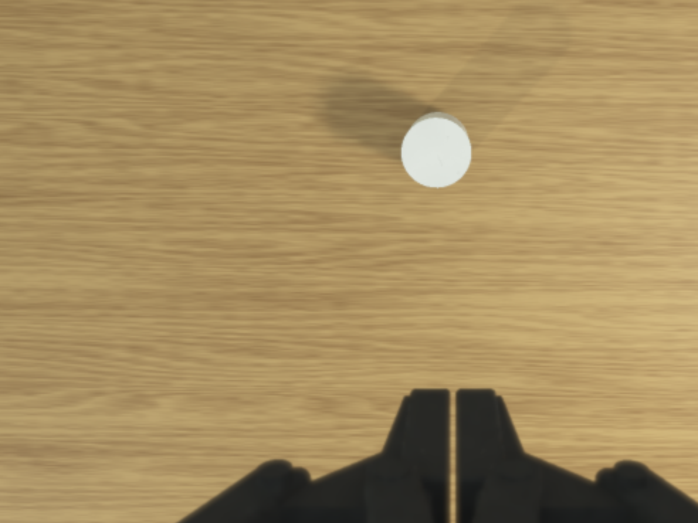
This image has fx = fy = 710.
Find the left/right offset of pixel <126, 67> relative to the tips of the gripper.
1. left: 16 cm 2. right: 16 cm
Answer: 1
What two moves in the plane normal to the approach direction would put the TCP in line with the cylinder?
1. left: 1 cm, then down: 4 cm 2. left: 1 cm, then up: 4 cm
Answer: 2
Please say if pixel <685, 296> is on the left or right of the tool.
1. left 2. right
Answer: 2
how far is pixel <126, 67> off the gripper line vertically in the hand cam
1. down: 7 cm 2. up: 7 cm
Answer: 2
After going 60 cm forward, am I still short of pixel <126, 67>?
1. No 2. Yes
Answer: 1
